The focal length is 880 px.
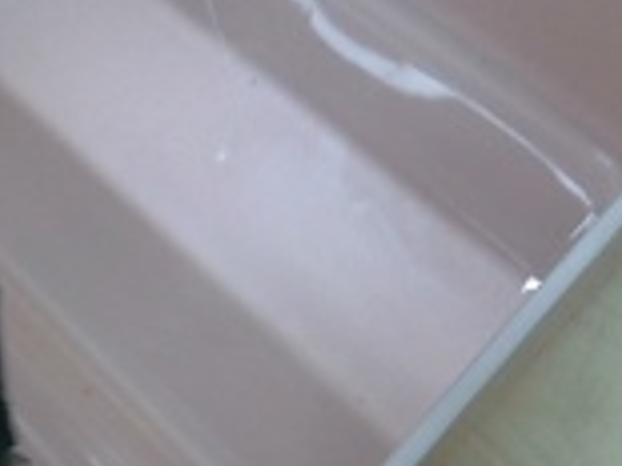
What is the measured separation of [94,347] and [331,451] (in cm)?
7.1

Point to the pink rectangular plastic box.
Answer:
[579,218]

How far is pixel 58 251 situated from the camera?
0.822 ft

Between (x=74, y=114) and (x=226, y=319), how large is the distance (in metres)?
0.08

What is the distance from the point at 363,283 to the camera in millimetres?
237

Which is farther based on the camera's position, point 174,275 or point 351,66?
point 351,66

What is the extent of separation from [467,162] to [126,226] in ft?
0.33

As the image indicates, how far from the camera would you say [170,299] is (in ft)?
0.79

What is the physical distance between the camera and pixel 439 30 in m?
0.27

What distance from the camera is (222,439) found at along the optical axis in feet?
0.74

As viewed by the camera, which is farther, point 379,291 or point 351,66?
point 351,66

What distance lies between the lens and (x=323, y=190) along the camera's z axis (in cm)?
24.9

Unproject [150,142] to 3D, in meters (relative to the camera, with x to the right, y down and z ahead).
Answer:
(-0.048, -0.027, 0.261)

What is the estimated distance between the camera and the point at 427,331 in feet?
0.76

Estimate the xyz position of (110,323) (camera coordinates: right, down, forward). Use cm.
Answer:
(-5.6, 2.5, 24.1)

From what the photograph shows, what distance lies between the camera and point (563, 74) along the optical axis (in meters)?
0.25

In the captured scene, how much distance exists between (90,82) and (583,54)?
146 mm
